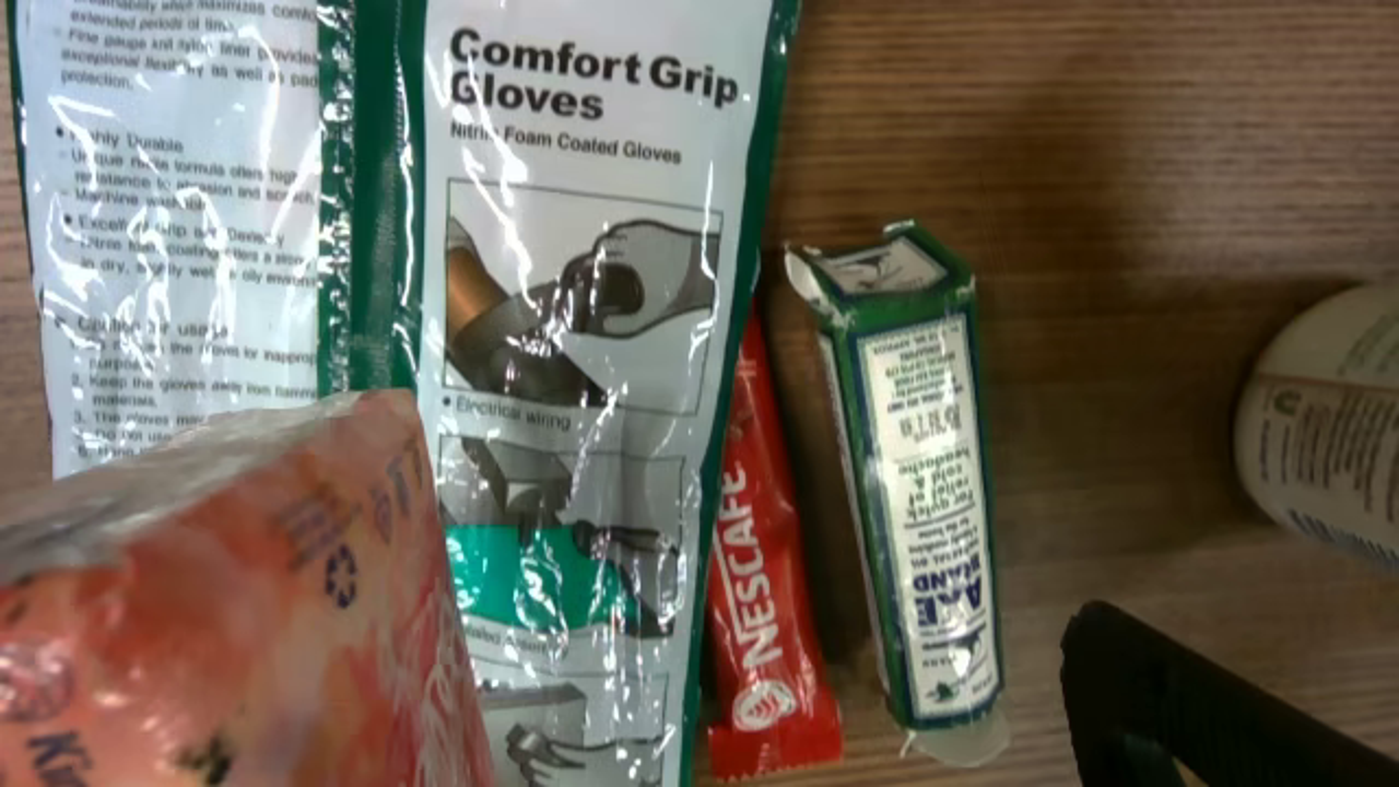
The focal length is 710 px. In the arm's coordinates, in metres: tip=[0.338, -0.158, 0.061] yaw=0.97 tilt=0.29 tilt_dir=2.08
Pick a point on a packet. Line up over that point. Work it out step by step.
Packet: pixel (580, 329)
Going straight down, the gripper lands at: (664, 511)
Offset right in the image ≈ -0.016 m
Offset up in the image ≈ 0.038 m
Image right, in the arm's axes = (cos(yaw), sin(yaw)) = (cos(0.97), sin(0.97)) = (0.565, 0.825)
Image up, in the arm's axes = (-sin(yaw), cos(yaw)) = (-0.825, 0.565)
Move = offset right * image right + offset up * image up = -0.016 * (0.565, 0.825) + 0.038 * (-0.825, 0.565) = (-0.040, 0.008) m
New position = tip + move = (0.338, -0.158) + (-0.040, 0.008) = (0.298, -0.150) m
Length of the move = sqrt((-0.040)^2 + 0.008^2) = 0.041 m
Lined up before moving (within 0.02 m)? 0.041 >= 0.02, so no
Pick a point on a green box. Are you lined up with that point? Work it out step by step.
Green box: pixel (917, 482)
Going straight down, the gripper lands at: (664, 511)
Offset right in the image ≈ 0.048 m
Offset up in the image ≈ 0.009 m
Image right, in the arm's axes = (cos(yaw), sin(yaw)) = (cos(0.97), sin(0.97)) = (0.565, 0.825)
Image up, in the arm's axes = (-sin(yaw), cos(yaw)) = (-0.825, 0.565)
Move = offset right * image right + offset up * image up = 0.048 * (0.565, 0.825) + 0.009 * (-0.825, 0.565) = (0.020, 0.045) m
New position = tip + move = (0.338, -0.158) + (0.020, 0.045) = (0.358, -0.113) m
Length of the move = sqrt(0.020^2 + 0.045^2) = 0.049 m
Lined up (within 0.02 m)? 0.049 >= 0.02, so no
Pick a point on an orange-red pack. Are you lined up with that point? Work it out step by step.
Orange-red pack: pixel (221, 613)
Going straight down, the gripper lands at: (664, 511)
Offset right in the image ≈ -0.038 m
Offset up in the image ≈ 0.026 m, after correcting for the viewing angle (in raw pixels, the point is below the landing spot)
Image right, in the arm's axes = (cos(yaw), sin(yaw)) = (cos(0.97), sin(0.97)) = (0.565, 0.825)
Image up, in the arm's axes = (-sin(yaw), cos(yaw)) = (-0.825, 0.565)
Move = offset right * image right + offset up * image up = -0.038 * (0.565, 0.825) + 0.026 * (-0.825, 0.565) = (-0.043, -0.017) m
New position = tip + move = (0.338, -0.158) + (-0.043, -0.017) = (0.295, -0.175) m
Length of the move = sqrt((-0.043)^2 + (-0.017)^2) = 0.046 m
Lined up (within 0.02 m)? 0.046 >= 0.02, so no
